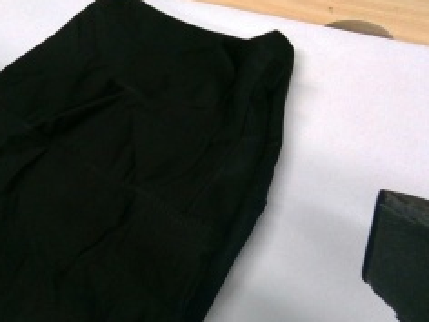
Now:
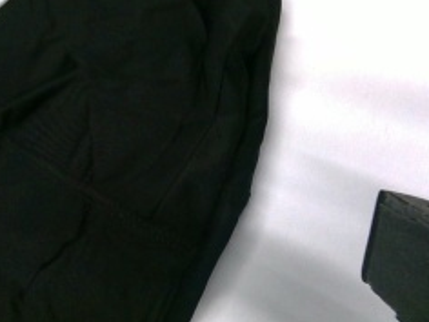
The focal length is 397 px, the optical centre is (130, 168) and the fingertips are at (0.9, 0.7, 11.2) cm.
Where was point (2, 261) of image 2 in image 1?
[47, 244]
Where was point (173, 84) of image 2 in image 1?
[204, 110]
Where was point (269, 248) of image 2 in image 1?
[282, 248]
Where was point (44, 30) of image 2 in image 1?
[90, 58]
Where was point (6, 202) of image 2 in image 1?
[52, 195]
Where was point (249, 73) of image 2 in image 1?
[269, 106]
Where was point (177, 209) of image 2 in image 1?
[207, 207]
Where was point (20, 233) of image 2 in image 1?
[65, 221]
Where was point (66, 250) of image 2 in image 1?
[107, 236]
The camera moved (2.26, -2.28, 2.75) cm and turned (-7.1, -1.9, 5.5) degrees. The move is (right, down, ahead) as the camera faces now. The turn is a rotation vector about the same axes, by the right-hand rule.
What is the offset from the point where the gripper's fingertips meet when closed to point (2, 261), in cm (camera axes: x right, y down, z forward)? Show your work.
Match in image 1: (47, 244)
Lens distortion: small
Corrected for the turn = (47, 244) rotated by (7.1, 1.9, -5.5) degrees = (67, 200)
Disparity in x = 67 - 2 = 65 px
Pixels from centre = 67 - 130 = -63 px
Depth = (focal length · move right - pixels from centre · move ahead) / disparity = (397 · 2.26 - (-63) · 2.75) / 65 = (897.22 - (-173.25)) / 65 = 1070.47 / 65 = 16.5 cm
Right of the camera = (x - centre x) · depth / focal length = (2 - 130) · 16.5 / 397 = -5.3 cm
Down from the camera = (y - centre y) · depth / focal length = (261 - 168) · 16.5 / 397 = 3.9 cm
Offset = (right, down, depth) - fingertips = (-5.3, 3.9, 16.5) - (0.9, 0.7, 11.2) = (-6.2, 3.2, 5.3) cm
Would closing now pinch that exact spot? no
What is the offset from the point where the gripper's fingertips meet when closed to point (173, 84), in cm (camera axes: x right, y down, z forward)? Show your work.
Match in image 1: (204, 110)
Lens distortion: small
Corrected for the turn = (204, 110) rotated by (7.1, 1.9, -5.5) degrees = (211, 50)
Disparity in x = 211 - 173 = 38 px
Pixels from centre = 211 - 130 = 81 px
Depth = (focal length · move right - pixels from centre · move ahead) / disparity = (397 · 2.26 - 81 · 2.75) / 38 = (897.22 - 222.75) / 38 = 674.47 / 38 = 17.7 cm
Right of the camera = (x - centre x) · depth / focal length = (173 - 130) · 17.7 / 397 = 1.9 cm
Down from the camera = (y - centre y) · depth / focal length = (84 - 168) · 17.7 / 397 = -3.7 cm
Offset = (right, down, depth) - fingertips = (1.9, -3.7, 17.7) - (0.9, 0.7, 11.2) = (1.0, -4.4, 6.5) cm
Would closing now pinch that exact spot? no
